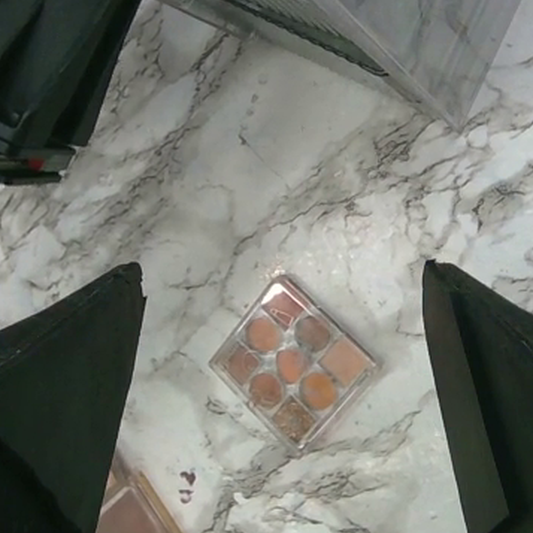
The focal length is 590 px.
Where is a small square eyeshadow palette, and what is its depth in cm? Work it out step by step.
Pixel: (297, 368)
Endpoints: (243, 319), (341, 411)
Size in the image = sqrt((341 - 243)^2 + (411 - 319)^2) = 134 px
Actual size ≈ 7.1 cm
Depth = focal length * actual size / size in the image = 590 * 7.1 / 134 = 31.3 cm
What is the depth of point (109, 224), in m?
0.361
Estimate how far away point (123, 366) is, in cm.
13.3
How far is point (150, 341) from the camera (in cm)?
34.7
